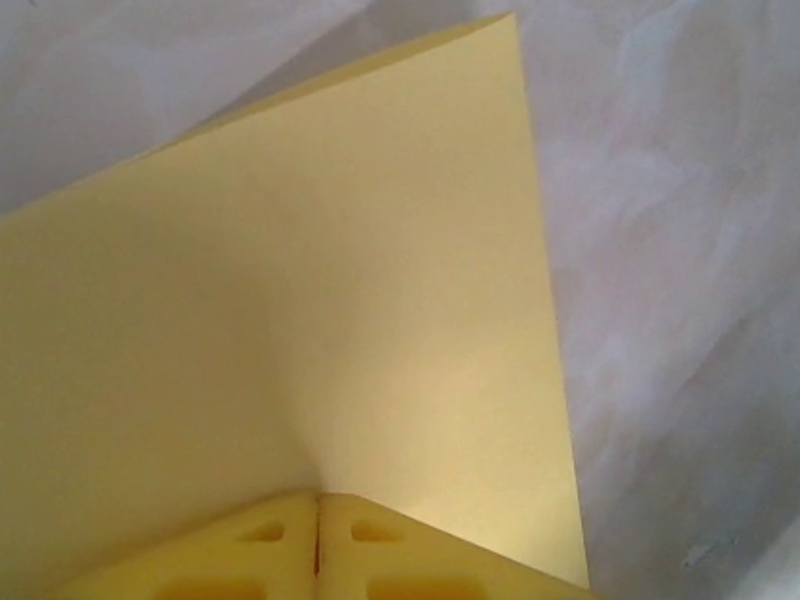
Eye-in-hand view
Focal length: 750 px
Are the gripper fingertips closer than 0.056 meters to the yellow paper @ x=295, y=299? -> yes
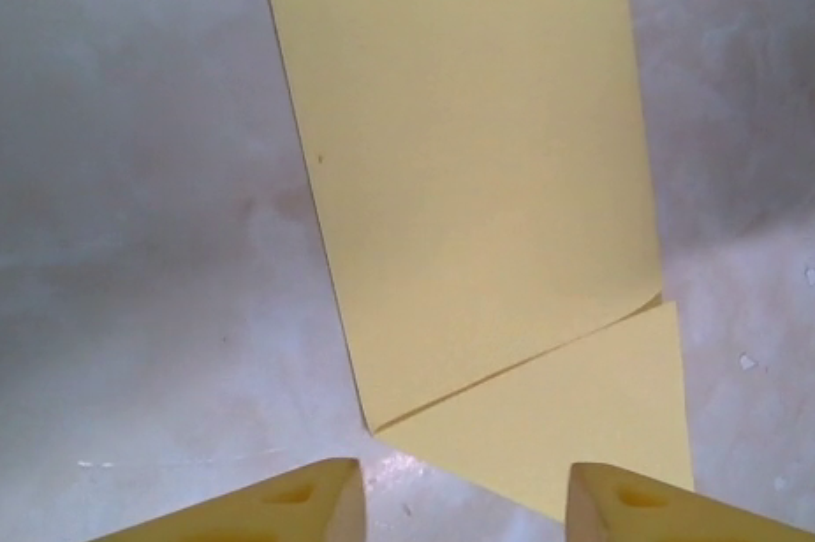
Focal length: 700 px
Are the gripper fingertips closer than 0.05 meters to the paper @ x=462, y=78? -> no
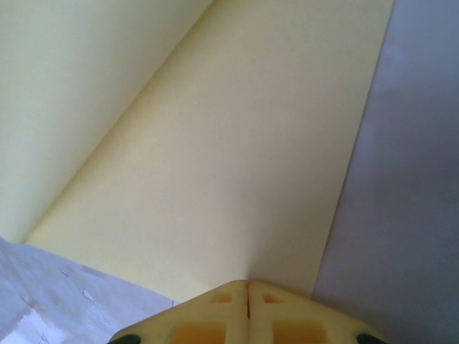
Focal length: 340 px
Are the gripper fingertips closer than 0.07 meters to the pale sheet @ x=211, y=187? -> yes
